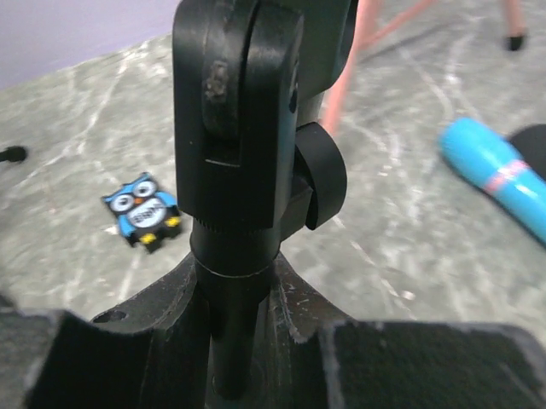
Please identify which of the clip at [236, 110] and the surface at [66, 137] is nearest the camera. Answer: The clip at [236, 110]
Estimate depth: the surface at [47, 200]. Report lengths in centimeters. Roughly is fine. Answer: About 35 centimeters
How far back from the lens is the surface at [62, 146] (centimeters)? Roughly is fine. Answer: About 39 centimeters
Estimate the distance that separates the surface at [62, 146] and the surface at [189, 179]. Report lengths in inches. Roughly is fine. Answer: About 15 inches
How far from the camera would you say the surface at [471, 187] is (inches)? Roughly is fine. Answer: About 14 inches
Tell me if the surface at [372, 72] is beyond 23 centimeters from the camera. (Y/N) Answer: Y
